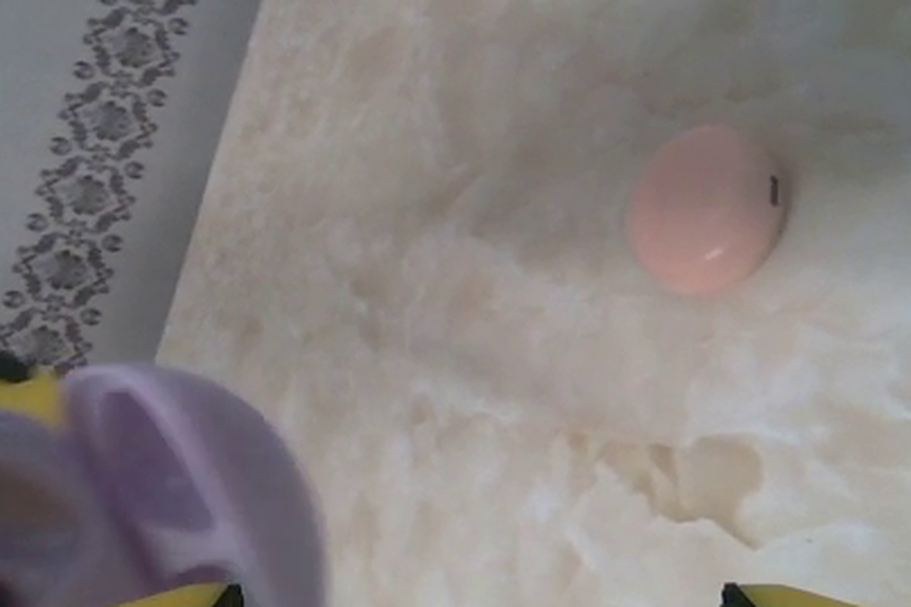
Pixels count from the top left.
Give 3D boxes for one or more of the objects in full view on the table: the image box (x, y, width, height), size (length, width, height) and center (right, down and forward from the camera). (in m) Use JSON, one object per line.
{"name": "pink round object", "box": [627, 126, 158, 172], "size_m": [0.045, 0.041, 0.021], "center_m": [0.075, -0.025, 0.252]}

